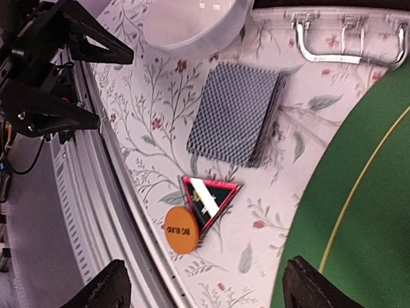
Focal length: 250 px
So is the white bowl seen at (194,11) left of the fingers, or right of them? Left.
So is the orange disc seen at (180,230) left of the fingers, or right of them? Left.
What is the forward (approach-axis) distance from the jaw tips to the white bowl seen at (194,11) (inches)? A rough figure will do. About 10 inches.
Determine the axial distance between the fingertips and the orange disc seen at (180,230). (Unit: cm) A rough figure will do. About 11 centimeters.
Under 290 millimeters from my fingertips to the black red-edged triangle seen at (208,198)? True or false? True.
